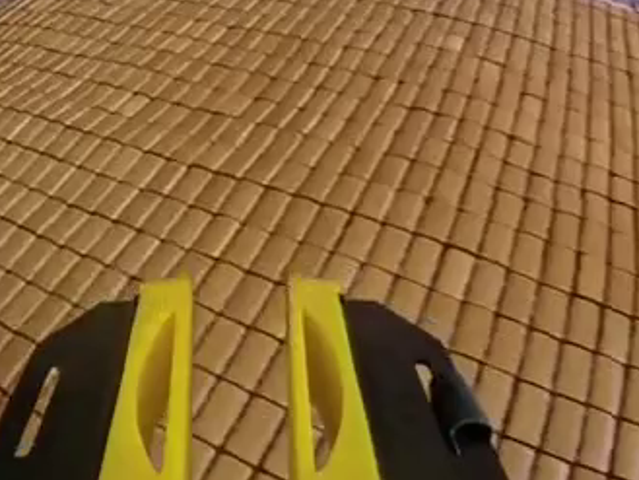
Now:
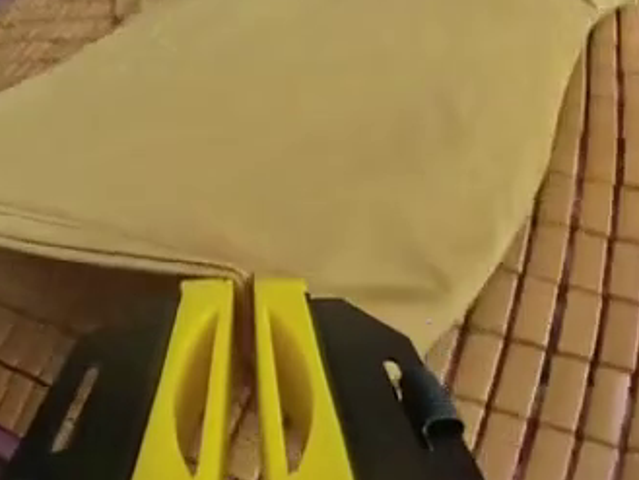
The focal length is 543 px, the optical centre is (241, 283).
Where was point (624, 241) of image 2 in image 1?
[573, 345]
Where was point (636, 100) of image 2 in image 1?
[595, 218]
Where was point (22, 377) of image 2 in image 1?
out of view
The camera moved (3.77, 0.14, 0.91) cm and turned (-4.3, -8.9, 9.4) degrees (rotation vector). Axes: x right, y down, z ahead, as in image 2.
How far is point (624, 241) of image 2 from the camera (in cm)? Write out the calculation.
Same point in image 1: (573, 345)
Lens distortion: too large to triangulate
Depth ≈ 23.7 cm
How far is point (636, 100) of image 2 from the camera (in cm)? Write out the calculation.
Same point in image 1: (595, 218)
Lens distortion: too large to triangulate
Depth ≈ 27.5 cm
